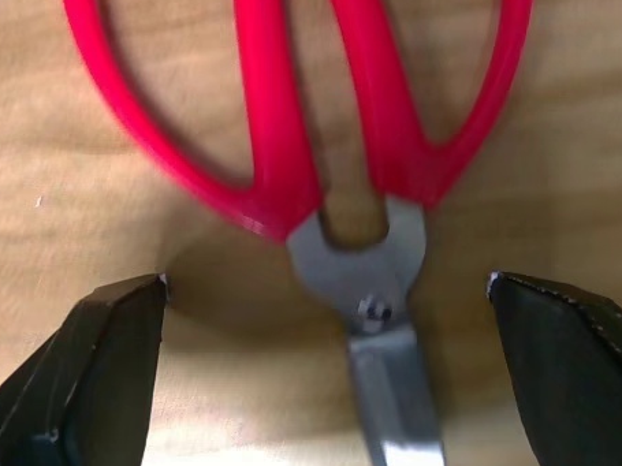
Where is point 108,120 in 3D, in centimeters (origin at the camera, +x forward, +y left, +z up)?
(10.6, 4.0, 2.2)

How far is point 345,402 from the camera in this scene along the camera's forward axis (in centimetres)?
10.6

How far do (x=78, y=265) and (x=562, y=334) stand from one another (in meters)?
0.088

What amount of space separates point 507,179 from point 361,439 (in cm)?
5.9

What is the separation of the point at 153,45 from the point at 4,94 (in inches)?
1.27

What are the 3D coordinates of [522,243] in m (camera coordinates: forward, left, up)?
(0.106, -0.041, -0.002)

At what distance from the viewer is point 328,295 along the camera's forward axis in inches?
3.94

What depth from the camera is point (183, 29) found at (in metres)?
0.106

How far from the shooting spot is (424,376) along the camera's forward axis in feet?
0.328

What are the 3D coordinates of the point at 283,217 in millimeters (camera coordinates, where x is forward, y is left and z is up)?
(100, 5, 3)

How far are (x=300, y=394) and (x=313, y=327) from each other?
1.4cm

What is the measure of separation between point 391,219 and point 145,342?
49 mm

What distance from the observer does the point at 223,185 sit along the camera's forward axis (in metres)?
0.103

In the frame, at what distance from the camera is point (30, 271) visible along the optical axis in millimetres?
107

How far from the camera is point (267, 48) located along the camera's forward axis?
0.100 metres

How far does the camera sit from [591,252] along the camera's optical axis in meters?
0.107

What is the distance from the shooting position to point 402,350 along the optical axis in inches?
3.92
